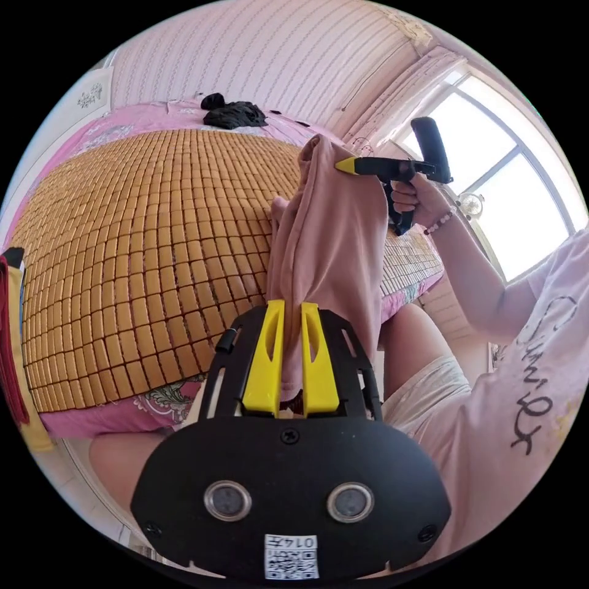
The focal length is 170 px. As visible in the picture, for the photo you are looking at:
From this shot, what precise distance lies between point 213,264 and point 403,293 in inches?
22.45

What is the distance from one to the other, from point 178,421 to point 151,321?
0.148 metres

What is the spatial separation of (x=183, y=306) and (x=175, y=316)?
18mm

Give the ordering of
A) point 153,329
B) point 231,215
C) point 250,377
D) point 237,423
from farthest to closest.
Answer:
point 231,215
point 153,329
point 250,377
point 237,423

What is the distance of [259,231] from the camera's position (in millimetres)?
337

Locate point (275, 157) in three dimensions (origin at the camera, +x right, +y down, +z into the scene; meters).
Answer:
(-0.085, -0.559, 0.539)

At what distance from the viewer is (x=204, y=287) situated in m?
0.241

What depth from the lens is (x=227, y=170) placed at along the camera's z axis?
1.271ft

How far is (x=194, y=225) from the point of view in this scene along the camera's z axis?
0.269 meters

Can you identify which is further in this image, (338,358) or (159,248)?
(159,248)

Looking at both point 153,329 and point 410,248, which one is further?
point 410,248

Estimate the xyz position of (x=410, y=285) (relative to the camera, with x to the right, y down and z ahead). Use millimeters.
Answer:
(434, -55, 574)

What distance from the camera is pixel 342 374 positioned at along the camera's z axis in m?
0.072

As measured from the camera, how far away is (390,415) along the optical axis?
0.901 feet

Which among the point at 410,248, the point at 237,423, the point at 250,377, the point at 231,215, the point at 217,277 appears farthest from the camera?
the point at 410,248

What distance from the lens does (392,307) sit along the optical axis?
1.602ft

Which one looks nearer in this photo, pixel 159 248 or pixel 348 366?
pixel 348 366

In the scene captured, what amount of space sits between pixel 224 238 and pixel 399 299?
1.732ft

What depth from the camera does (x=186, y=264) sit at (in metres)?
0.240

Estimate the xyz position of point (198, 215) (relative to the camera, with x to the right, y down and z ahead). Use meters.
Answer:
(-0.191, -0.164, 0.281)

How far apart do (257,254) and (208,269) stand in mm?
98

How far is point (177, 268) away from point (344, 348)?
0.877 ft

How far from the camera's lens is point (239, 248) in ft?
0.977
